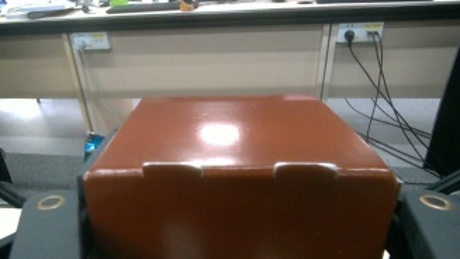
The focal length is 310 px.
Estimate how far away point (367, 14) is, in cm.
82.5
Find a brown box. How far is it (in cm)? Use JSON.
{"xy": [242, 186], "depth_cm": 6.7}
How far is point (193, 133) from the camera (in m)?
0.08
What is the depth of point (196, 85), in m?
1.45
